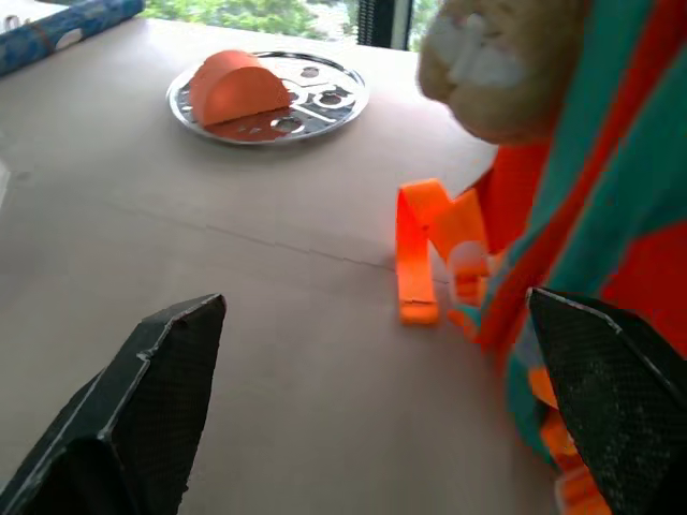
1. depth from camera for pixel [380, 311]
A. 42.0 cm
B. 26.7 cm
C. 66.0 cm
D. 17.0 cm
B.
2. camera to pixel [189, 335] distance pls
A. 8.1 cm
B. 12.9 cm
A.
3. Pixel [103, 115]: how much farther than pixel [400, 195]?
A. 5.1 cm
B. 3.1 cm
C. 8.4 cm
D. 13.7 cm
D.
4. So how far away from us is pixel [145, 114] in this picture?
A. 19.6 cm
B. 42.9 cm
B.
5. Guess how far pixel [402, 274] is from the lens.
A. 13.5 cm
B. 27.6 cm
B.
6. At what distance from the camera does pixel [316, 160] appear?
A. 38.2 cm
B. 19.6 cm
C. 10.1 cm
A.
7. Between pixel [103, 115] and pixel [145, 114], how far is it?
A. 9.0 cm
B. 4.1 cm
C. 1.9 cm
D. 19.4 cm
B.
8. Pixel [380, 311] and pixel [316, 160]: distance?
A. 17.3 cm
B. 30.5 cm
A.
